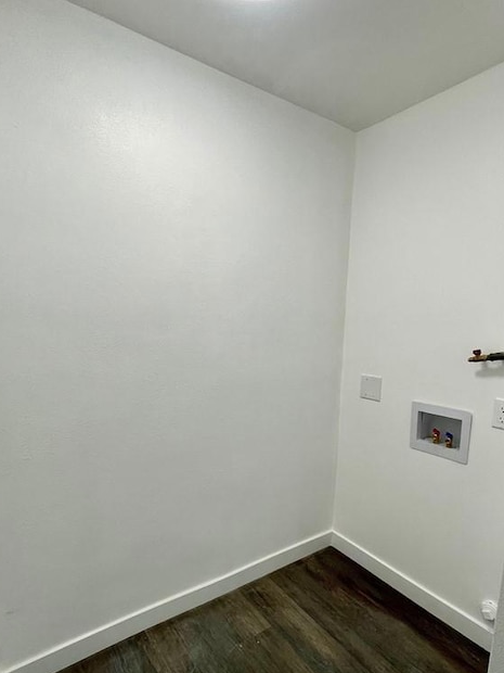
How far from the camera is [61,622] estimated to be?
1.33m

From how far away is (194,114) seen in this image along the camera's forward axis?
162cm

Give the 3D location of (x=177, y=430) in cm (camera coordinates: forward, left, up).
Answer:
(160, 34, -43)

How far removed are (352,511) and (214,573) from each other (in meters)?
0.88

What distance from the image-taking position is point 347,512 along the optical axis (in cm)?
212

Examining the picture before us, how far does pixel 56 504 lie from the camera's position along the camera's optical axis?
1.32 m

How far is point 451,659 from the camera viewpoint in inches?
56.6

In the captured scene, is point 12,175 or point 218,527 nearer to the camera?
point 12,175

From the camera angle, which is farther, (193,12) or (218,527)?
(218,527)

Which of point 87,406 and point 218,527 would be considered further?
point 218,527

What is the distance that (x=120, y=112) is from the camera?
1452 millimetres

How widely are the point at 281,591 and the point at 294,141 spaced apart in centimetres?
229

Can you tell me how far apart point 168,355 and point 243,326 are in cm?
40

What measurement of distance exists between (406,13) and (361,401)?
1626 mm

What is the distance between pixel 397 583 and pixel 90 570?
60.8 inches

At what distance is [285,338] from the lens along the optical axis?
6.35 feet

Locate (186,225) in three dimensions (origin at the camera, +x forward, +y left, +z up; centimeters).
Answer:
(161, 28, 46)

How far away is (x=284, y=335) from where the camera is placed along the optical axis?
1.93 metres

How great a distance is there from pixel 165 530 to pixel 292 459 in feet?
2.53

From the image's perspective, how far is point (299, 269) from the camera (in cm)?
197

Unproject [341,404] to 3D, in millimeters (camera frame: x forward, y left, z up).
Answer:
(2187, -540, -425)
